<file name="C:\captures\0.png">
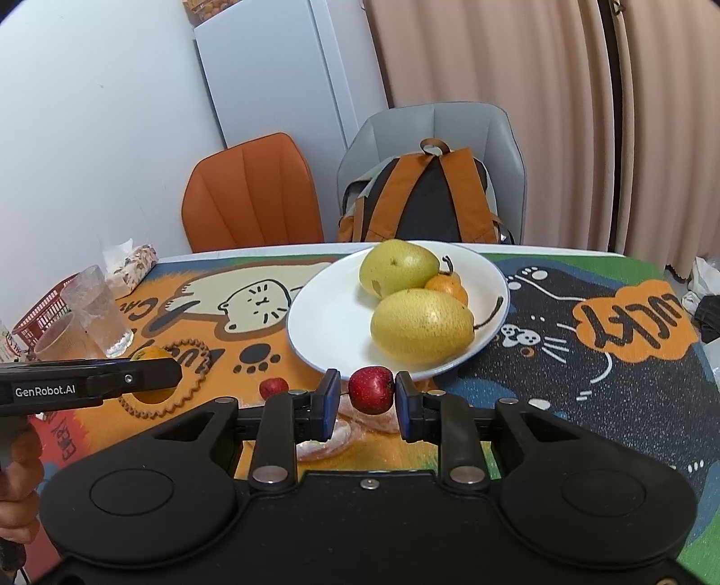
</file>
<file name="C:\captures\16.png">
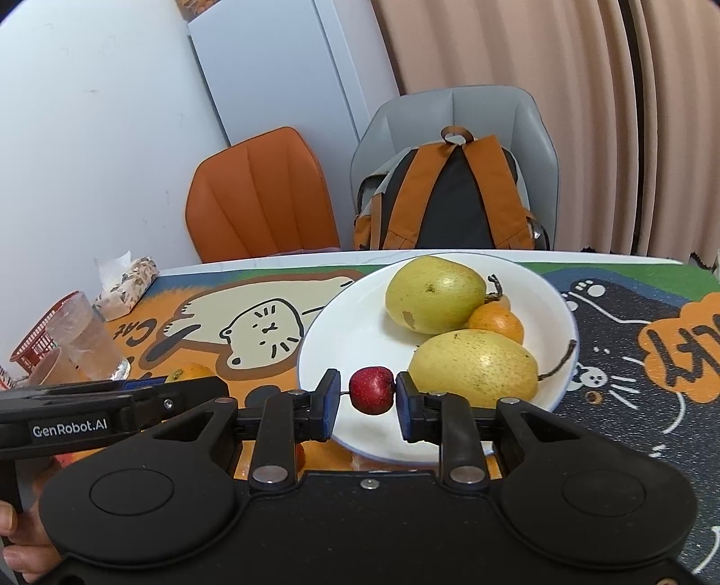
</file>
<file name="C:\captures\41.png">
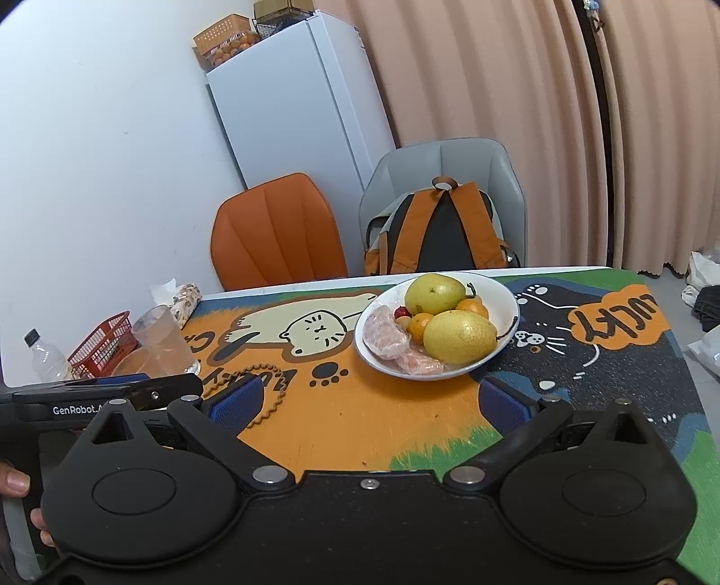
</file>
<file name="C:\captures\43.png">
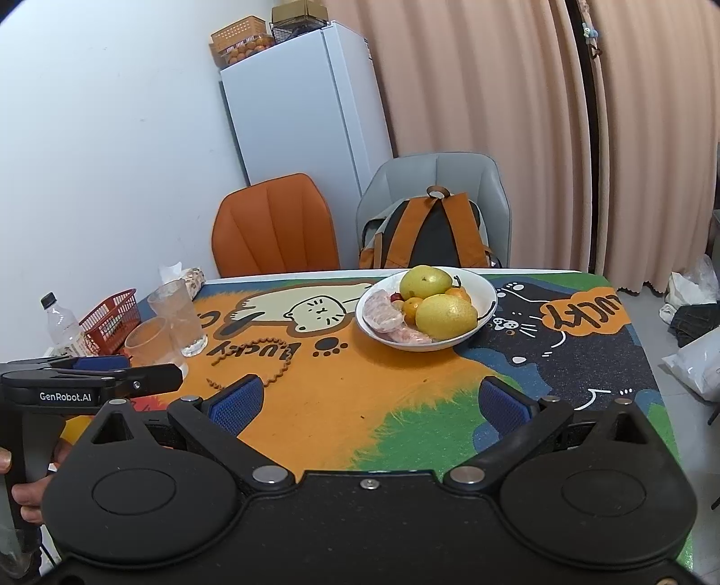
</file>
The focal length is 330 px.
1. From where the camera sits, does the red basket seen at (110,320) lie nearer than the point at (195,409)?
no
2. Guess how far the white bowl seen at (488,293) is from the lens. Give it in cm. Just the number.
47.1
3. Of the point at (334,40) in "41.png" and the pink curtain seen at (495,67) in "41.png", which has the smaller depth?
point at (334,40) in "41.png"
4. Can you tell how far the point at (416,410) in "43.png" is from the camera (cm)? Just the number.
36.4
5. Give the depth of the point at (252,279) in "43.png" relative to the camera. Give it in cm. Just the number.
79.4
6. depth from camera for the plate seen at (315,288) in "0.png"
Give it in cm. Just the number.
35.8
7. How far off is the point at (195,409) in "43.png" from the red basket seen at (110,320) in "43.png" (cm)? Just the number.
78.9
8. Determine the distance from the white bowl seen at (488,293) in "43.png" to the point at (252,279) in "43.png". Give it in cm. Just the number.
56.7
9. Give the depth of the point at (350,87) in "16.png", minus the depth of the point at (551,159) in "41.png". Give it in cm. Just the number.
-42.4
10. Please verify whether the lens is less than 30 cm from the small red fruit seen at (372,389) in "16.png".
yes
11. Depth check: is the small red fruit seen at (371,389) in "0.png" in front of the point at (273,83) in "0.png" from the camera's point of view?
yes
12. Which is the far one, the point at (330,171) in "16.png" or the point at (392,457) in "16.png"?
point at (330,171) in "16.png"
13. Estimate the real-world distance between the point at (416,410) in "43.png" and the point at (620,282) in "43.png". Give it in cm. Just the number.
175.4
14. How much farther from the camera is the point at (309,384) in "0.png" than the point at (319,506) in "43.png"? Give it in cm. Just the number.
24.4
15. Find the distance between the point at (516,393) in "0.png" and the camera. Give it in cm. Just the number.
23.7
